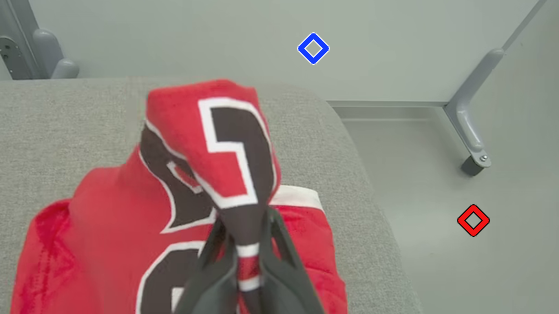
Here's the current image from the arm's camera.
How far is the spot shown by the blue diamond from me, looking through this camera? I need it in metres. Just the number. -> 0.758
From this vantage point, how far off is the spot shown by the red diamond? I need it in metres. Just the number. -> 0.785
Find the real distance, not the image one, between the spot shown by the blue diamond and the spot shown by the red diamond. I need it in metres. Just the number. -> 0.508
